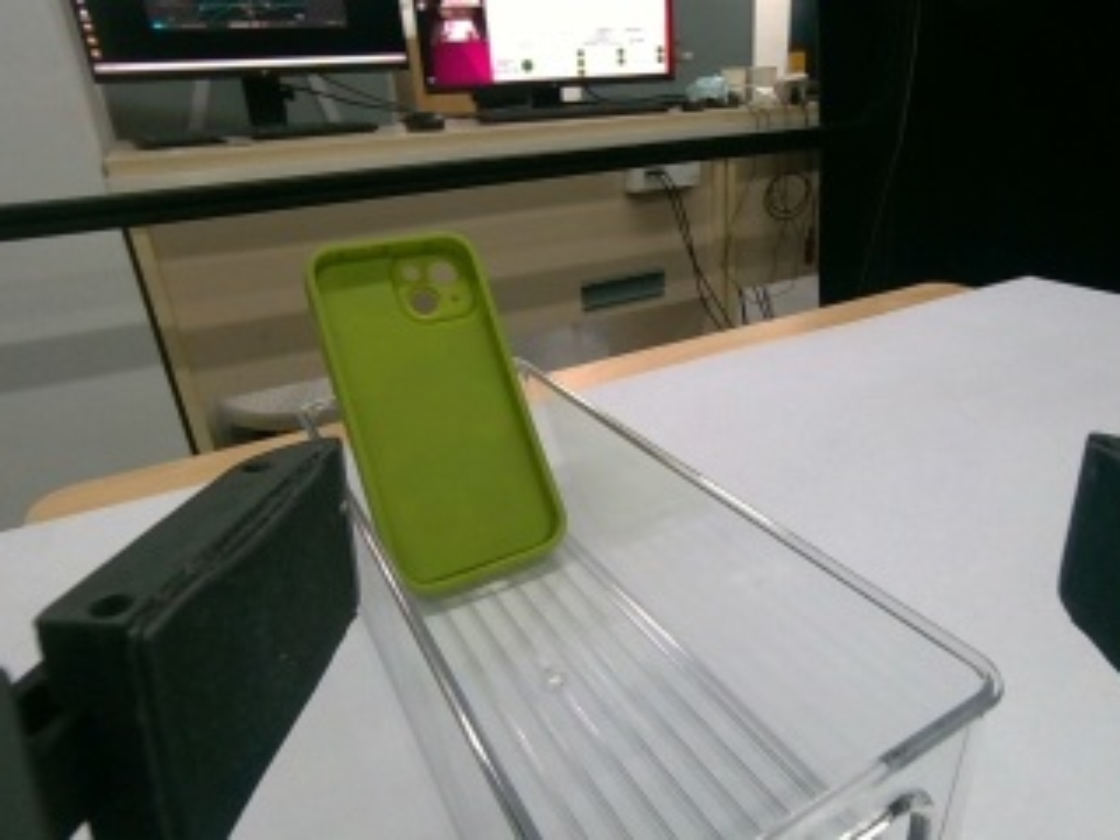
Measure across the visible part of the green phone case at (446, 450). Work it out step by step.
Physical size: about 15.3 cm
Endpoints: (377, 243), (488, 575)
Apparent size = sqrt((488 - 377)^2 + (575 - 243)^2) = 350 px
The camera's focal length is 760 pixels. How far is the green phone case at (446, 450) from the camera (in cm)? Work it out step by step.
Distance from the camera = focal length * physical size / apparent size = 760 * 15.3 / 350 = 33.2 cm
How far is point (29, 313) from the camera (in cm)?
117.1
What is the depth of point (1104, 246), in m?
1.26
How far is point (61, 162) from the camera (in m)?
1.13
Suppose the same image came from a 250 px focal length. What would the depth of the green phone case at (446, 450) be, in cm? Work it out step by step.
Distance from the camera = focal length * physical size / apparent size = 250 * 15.3 / 350 = 10.9 cm
